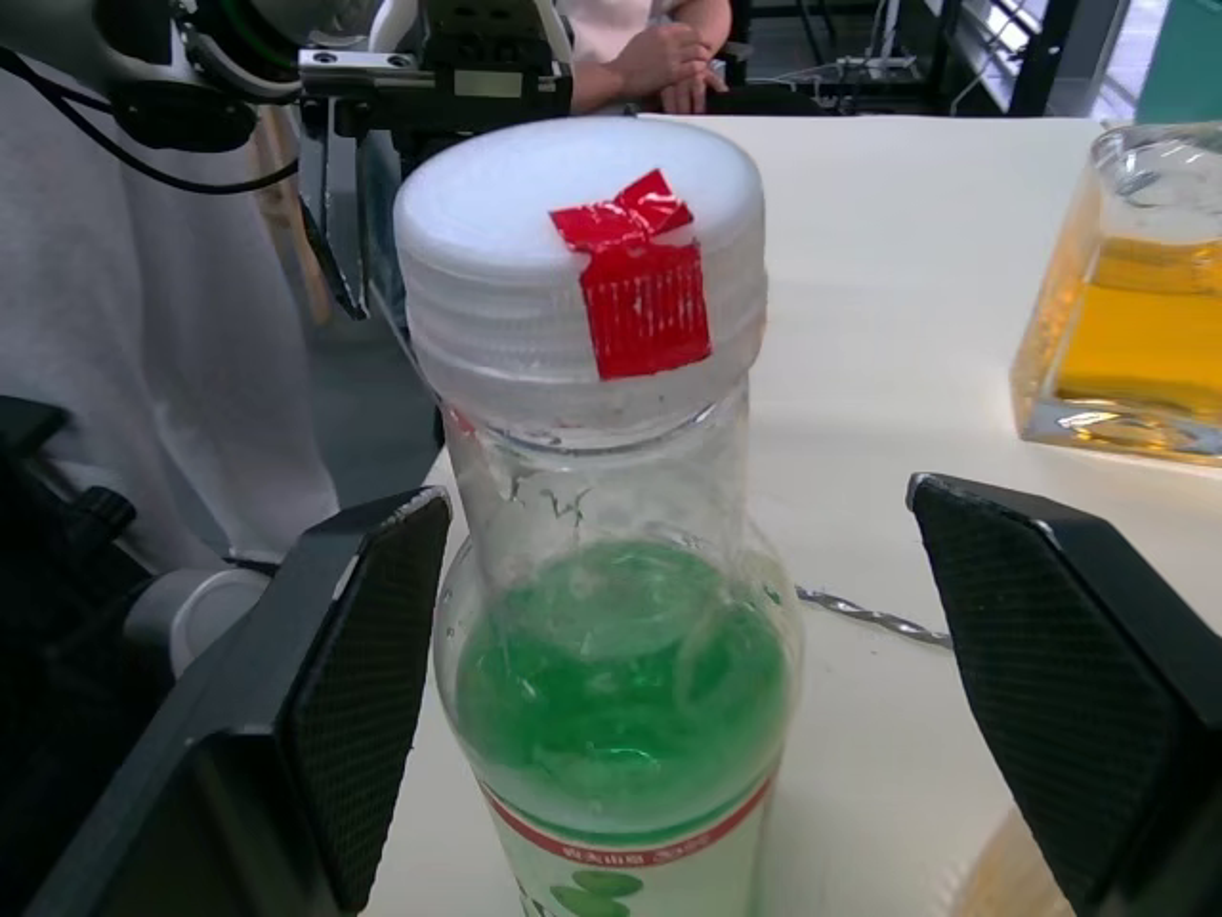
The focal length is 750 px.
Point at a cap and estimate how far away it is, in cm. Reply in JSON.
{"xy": [499, 310], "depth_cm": 6.5}
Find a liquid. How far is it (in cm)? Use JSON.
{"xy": [621, 692], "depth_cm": 10.6}
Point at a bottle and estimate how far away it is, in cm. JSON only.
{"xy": [1117, 367], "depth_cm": 28.9}
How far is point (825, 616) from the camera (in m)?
0.26
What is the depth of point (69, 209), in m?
0.62
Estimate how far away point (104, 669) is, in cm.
40.2
